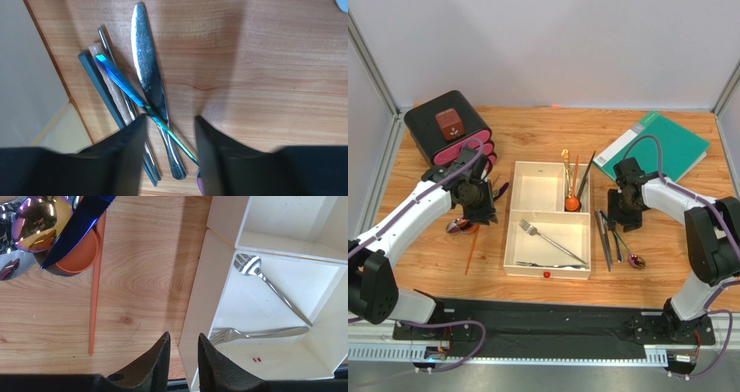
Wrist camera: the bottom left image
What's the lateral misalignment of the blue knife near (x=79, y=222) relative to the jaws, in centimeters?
8.6 cm to the left or so.
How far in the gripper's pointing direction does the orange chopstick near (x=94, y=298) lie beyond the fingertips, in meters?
It's 0.073 m.
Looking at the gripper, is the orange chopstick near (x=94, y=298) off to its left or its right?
Left, judging by the image.
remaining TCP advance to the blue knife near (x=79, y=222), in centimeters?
About 8.2 cm.
